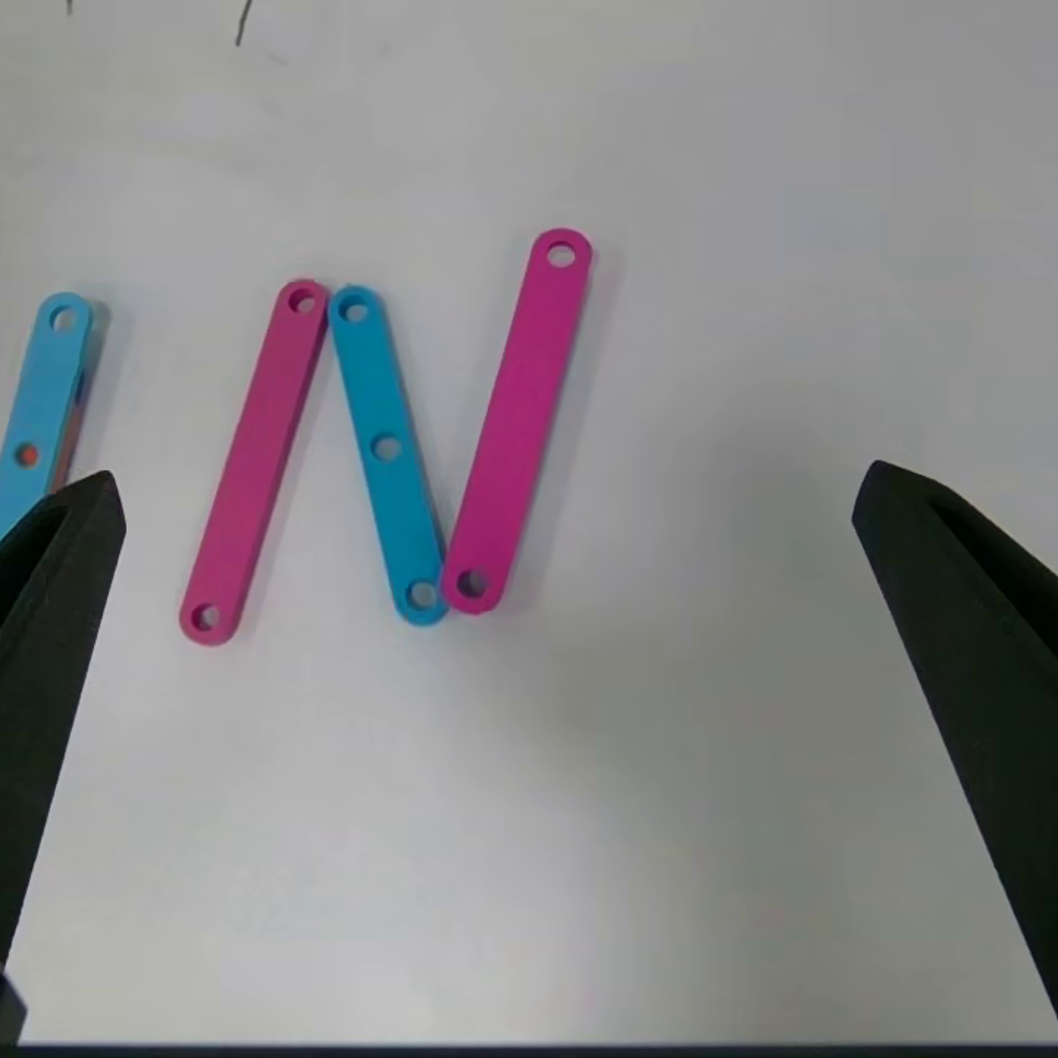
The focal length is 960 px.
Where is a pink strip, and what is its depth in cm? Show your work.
Position in the image: (294, 335)
Edges: (202, 642), (309, 281)
Span in the image = √((309 - 202)² + (642 - 281)²) = 377 px
True span ≈ 12.8 cm
Depth = focal length × true span / span in the image = 960 × 12.8 / 377 = 32.6 cm
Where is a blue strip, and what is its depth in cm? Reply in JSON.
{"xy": [366, 350], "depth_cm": 31.7}
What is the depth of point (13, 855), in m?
0.092
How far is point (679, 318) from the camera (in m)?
0.311
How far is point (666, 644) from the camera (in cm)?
28.6
